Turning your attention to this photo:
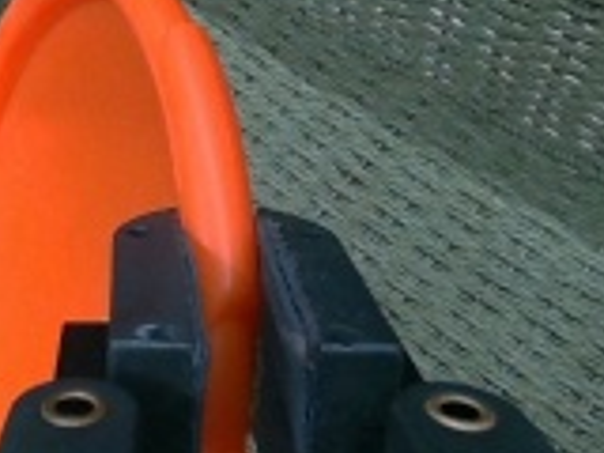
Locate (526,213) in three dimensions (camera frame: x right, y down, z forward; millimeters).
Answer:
(92, -6, 373)

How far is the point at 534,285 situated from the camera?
360mm

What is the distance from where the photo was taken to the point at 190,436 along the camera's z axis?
0.248 feet

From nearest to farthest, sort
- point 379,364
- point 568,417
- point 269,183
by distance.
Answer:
point 379,364
point 568,417
point 269,183

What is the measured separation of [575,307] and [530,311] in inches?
0.67

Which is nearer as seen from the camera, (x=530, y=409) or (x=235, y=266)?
(x=235, y=266)

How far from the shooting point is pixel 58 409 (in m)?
0.068

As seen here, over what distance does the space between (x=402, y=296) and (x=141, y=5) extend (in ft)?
0.811

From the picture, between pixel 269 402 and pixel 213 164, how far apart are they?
0.092ft

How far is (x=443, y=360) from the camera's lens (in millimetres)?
347

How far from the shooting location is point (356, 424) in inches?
3.01

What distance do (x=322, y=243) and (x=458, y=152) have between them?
29.9 cm

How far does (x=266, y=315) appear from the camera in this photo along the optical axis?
9.0 centimetres

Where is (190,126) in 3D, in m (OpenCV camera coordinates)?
(-0.014, -0.012, 0.101)

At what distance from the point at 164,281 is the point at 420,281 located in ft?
0.936

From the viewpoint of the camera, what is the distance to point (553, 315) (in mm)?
354

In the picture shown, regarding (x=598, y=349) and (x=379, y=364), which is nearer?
(x=379, y=364)

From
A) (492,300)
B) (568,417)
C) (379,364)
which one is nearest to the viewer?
(379,364)

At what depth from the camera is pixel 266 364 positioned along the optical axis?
0.292 feet

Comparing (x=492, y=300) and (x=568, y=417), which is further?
(x=492, y=300)

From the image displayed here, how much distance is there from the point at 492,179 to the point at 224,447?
0.306 metres

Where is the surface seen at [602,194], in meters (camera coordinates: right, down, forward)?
(0.122, -0.014, 0.376)

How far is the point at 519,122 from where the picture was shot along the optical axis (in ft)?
1.252
